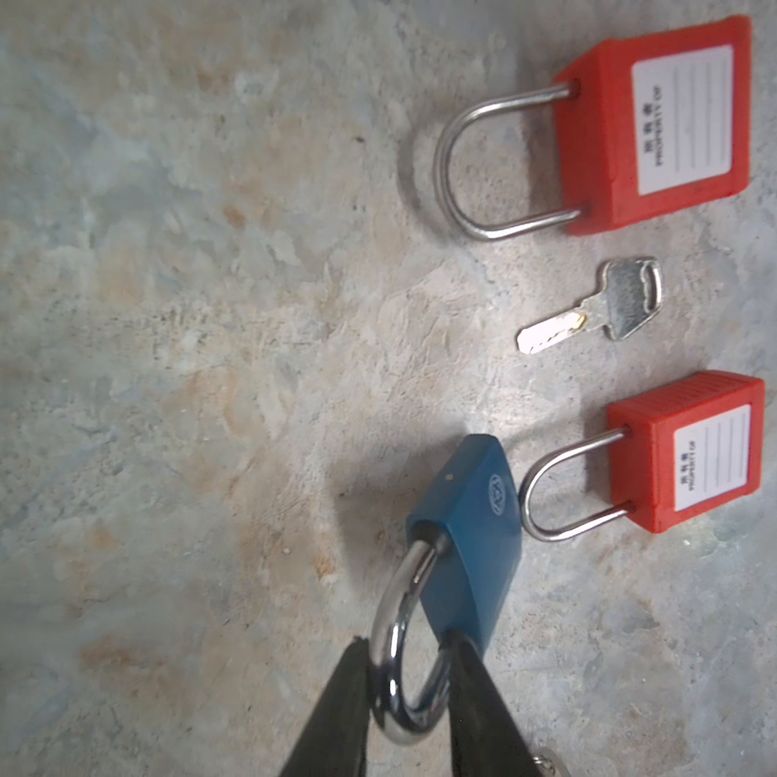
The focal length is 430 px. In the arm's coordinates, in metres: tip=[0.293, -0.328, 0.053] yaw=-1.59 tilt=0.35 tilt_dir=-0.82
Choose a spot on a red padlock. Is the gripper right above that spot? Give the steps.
Red padlock: pixel (649, 101)
Spot straight below the gripper: (406, 664)
Offset right in the picture ≈ 0.067 m
Offset up in the picture ≈ 0.115 m
Picture right, in the arm's axes = (cos(yaw), sin(yaw)) = (cos(-1.59), sin(-1.59)) = (-0.019, -1.000)
Picture up, in the arm's axes = (-sin(yaw), cos(yaw)) = (1.000, -0.019)
Move = offset right · picture right + offset up · picture up = 0.067 · (-0.019, -1.000) + 0.115 · (1.000, -0.019) = (0.114, -0.069) m
New position = tip + move = (0.293, -0.328) + (0.114, -0.069) = (0.407, -0.397) m
Length of the move = √(0.114² + (-0.069)²) = 0.133 m
Lined up (within 0.02 m)? 0.133 ≥ 0.02, so no
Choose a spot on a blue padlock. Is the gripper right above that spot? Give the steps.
Blue padlock: pixel (463, 524)
Spot straight below the gripper: (406, 664)
Offset right in the picture ≈ 0.017 m
Offset up in the picture ≈ 0.023 m
Picture right, in the arm's axes = (cos(yaw), sin(yaw)) = (cos(-1.59), sin(-1.59)) = (-0.019, -1.000)
Picture up, in the arm's axes = (-sin(yaw), cos(yaw)) = (1.000, -0.019)
Move = offset right · picture right + offset up · picture up = 0.017 · (-0.019, -1.000) + 0.023 · (1.000, -0.019) = (0.023, -0.017) m
New position = tip + move = (0.293, -0.328) + (0.023, -0.017) = (0.316, -0.345) m
Length of the move = √(0.023² + (-0.017)²) = 0.029 m
Lined up (within 0.02 m)? 0.029 ≥ 0.02, so no
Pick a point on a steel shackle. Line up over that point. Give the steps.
Steel shackle: pixel (550, 535)
Spot straight below the gripper: (406, 664)
Offset right in the picture ≈ 0.060 m
Offset up in the picture ≈ 0.000 m
Picture right, in the arm's axes = (cos(yaw), sin(yaw)) = (cos(-1.59), sin(-1.59)) = (-0.019, -1.000)
Picture up, in the arm's axes = (-sin(yaw), cos(yaw)) = (1.000, -0.019)
Move = offset right · picture right + offset up · picture up = 0.060 · (-0.019, -1.000) + 0.000 · (1.000, -0.019) = (-0.001, -0.060) m
New position = tip + move = (0.293, -0.328) + (-0.001, -0.060) = (0.292, -0.388) m
Length of the move = √((-0.001)² + (-0.060)²) = 0.060 m
Already lined up (within 0.02 m)? 0.060 ≥ 0.02, so no
